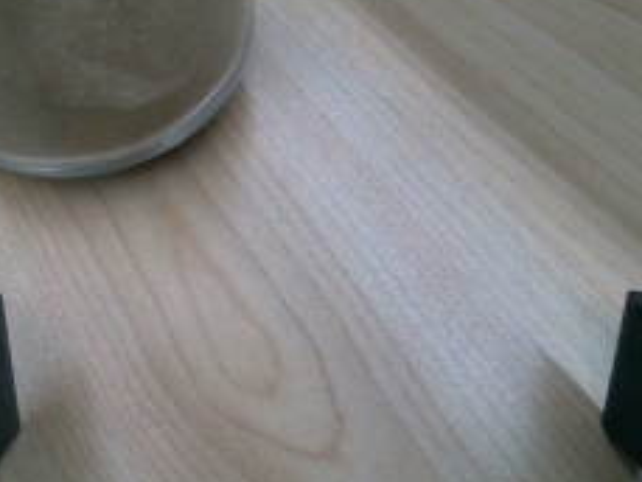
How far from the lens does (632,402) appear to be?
9.4 centimetres

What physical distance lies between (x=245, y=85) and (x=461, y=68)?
58 mm

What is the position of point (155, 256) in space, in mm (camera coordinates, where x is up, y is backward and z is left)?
(-4, -137, 38)

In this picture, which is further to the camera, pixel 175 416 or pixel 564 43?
pixel 564 43

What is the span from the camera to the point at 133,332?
0.419 ft

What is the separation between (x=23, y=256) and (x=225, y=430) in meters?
0.062

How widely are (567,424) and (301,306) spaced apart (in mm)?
59

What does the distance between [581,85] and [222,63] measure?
0.096 metres

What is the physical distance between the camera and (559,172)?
15.7 cm

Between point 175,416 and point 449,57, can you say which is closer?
point 175,416

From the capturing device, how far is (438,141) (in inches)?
6.24

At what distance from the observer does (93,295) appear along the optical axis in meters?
0.131

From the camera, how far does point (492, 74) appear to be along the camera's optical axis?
0.561ft

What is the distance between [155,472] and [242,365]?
1.08 inches

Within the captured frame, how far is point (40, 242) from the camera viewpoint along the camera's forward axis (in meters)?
0.136

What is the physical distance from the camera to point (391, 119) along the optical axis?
0.161m

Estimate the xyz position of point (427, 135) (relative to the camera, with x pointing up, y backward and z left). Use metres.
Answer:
(0.026, -0.159, -0.026)

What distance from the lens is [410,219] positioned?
5.79 inches

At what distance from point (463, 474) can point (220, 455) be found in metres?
0.048

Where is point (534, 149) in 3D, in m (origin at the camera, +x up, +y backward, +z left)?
(0.022, -0.160, -0.052)
